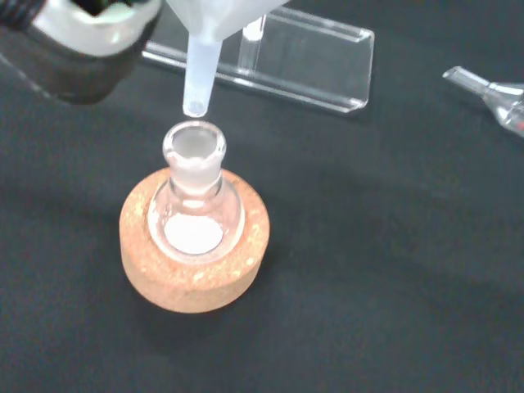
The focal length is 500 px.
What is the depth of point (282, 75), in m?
0.389
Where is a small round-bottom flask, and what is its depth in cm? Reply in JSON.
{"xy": [195, 214], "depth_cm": 24.5}
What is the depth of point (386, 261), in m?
0.308
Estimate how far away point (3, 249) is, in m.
0.267
